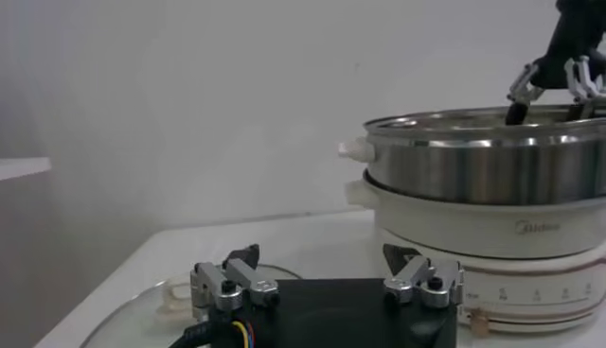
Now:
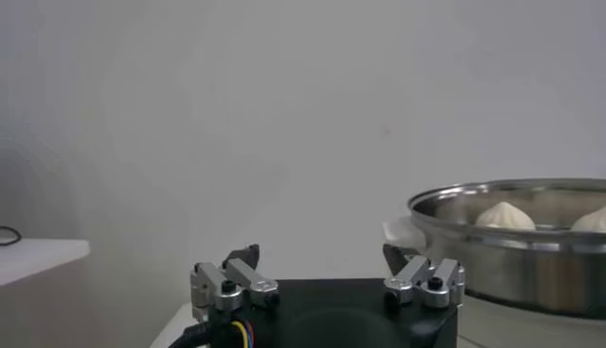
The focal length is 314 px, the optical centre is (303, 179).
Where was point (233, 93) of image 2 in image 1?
[201, 18]
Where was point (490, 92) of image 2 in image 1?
[462, 27]
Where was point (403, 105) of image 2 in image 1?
[375, 38]
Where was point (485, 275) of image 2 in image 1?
[427, 176]
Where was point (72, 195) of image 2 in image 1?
[34, 124]
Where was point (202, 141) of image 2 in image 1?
[169, 70]
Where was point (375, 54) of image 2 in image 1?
out of view
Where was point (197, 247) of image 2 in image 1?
[168, 179]
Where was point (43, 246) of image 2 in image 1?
[1, 162]
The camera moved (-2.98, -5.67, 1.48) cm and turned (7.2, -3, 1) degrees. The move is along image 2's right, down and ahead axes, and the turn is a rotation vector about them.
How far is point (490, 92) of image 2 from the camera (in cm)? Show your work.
Same point in image 1: (462, 27)
Lens distortion: small
Without the rotation = (462, 27) rotated by (-7.2, 3, -1) degrees = (472, 67)
Disparity in y = 67 - 92 = -25 px
Pixels from centre = 67 - 179 = -112 px
Depth = (focal length · move down - pixels from centre · move ahead) / disparity = (314 · (-5.67) - (-112) · 1.48) / (-25) = (-1780.38 - (-165.76)) / (-25) = -1614.62 / (-25) = 64.6 cm
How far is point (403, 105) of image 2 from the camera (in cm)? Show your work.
Same point in image 1: (375, 38)
Lens distortion: small
Without the rotation = (375, 38) rotated by (-7.2, 3, -1) degrees = (387, 80)
Disparity in y = 80 - 105 = -25 px
Pixels from centre = 80 - 179 = -99 px
Depth = (focal length · move down - pixels from centre · move ahead) / disparity = (314 · (-5.67) - (-99) · 1.48) / (-25) = (-1780.38 - (-146.52)) / (-25) = -1633.86 / (-25) = 65.4 cm
